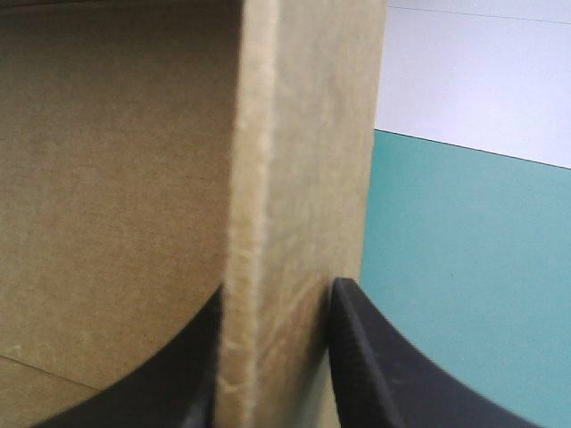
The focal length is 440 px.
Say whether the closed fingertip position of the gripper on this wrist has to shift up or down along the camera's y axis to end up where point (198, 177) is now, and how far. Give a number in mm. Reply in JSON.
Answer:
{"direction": "up", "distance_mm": 39}

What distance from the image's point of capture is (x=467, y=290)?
1.753 ft

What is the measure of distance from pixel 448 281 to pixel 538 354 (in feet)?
0.386

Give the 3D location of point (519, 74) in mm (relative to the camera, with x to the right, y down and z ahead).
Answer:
(347, -175, 657)

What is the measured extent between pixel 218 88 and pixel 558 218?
0.551m

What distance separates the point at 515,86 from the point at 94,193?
2.107 ft

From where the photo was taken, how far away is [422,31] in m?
0.713

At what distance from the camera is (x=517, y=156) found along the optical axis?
2.103ft

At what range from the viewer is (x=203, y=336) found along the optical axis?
86 millimetres

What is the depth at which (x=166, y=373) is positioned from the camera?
0.242ft

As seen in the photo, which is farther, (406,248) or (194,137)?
(406,248)

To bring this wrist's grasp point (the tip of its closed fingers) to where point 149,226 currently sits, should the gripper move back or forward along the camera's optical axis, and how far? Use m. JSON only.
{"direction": "forward", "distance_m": 0.073}

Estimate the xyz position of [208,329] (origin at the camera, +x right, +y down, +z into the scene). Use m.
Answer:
(-0.015, 0.027, 0.089)

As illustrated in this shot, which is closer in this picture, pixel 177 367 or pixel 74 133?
pixel 177 367

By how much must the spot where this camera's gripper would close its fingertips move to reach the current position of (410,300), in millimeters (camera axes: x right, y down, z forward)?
(151, 99, 414)

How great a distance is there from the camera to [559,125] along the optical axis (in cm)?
63.0

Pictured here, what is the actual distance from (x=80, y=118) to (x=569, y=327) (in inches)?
20.93

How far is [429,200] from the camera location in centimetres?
62.1

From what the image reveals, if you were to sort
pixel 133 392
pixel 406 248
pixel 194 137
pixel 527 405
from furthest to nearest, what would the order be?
1. pixel 406 248
2. pixel 527 405
3. pixel 194 137
4. pixel 133 392

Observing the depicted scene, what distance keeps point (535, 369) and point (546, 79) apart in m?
0.408

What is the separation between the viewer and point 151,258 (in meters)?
0.196

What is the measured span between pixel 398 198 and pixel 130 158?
49.2 centimetres

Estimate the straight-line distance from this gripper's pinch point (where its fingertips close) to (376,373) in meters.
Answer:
0.049

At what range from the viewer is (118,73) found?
0.197m

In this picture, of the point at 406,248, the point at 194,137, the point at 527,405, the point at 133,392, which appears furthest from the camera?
the point at 406,248

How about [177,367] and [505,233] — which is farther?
[505,233]

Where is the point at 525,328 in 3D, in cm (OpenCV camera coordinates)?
(26.9, 15.2, 49.8)
